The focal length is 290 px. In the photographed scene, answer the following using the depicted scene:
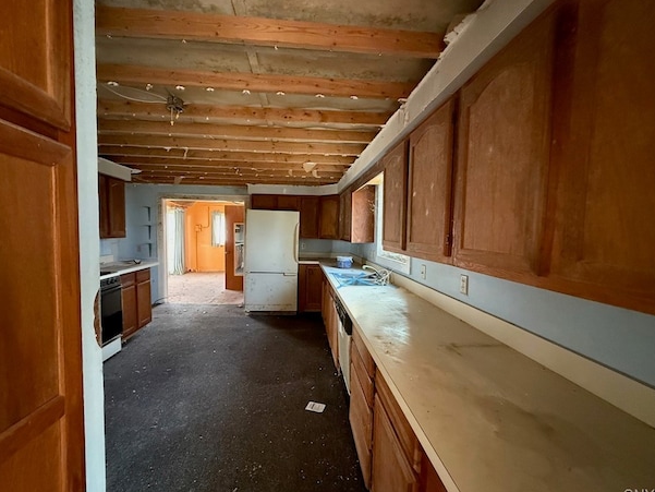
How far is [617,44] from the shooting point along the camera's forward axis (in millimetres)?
628

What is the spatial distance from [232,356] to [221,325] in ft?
3.75

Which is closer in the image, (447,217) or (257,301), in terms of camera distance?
(447,217)

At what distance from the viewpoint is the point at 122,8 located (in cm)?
124

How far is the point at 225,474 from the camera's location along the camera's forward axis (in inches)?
64.3

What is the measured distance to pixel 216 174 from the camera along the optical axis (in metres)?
4.50

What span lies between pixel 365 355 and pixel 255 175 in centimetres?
380

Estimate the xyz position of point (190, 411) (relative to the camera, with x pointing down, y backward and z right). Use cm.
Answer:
(129, -220, -107)

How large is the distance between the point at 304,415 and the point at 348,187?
289 centimetres

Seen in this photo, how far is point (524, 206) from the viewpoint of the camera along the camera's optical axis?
0.85 metres

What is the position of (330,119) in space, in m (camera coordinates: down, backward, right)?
(-1.04, -2.37, 0.02)

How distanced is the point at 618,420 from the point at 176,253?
9.58 m

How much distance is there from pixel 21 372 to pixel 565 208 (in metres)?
1.23

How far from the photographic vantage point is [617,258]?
607mm

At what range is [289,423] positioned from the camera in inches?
82.2

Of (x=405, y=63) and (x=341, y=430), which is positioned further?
(x=341, y=430)

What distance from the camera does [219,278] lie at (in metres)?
8.15

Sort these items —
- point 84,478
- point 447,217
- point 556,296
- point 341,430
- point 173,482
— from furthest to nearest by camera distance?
1. point 341,430
2. point 173,482
3. point 447,217
4. point 556,296
5. point 84,478

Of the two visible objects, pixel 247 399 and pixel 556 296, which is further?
pixel 247 399

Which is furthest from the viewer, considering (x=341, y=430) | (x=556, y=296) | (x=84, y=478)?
(x=341, y=430)

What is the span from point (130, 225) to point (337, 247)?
147 inches

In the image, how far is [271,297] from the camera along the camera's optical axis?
478 cm

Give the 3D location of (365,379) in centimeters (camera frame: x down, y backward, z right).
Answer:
(71, -152, 20)
